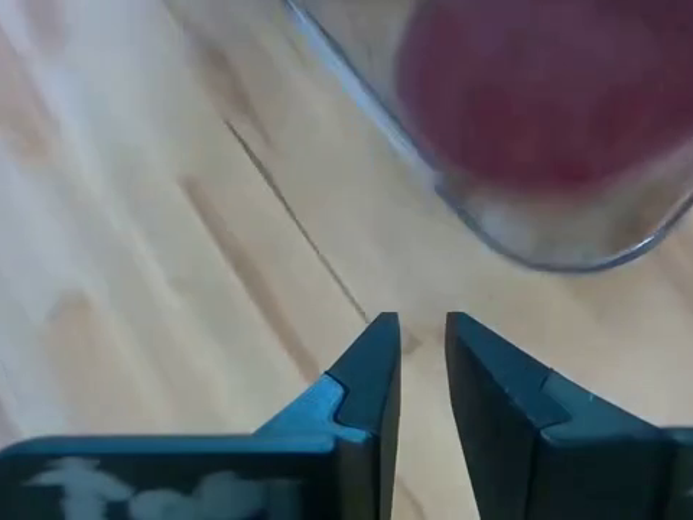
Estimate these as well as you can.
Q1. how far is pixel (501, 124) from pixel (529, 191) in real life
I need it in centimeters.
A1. Somewhere around 3.5 centimeters.

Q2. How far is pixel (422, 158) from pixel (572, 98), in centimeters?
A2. Roughly 7.4 centimeters.

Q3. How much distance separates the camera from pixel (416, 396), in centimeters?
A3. Roughly 22.6 centimeters from the viewpoint.

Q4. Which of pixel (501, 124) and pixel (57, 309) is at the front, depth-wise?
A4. Going with pixel (501, 124).

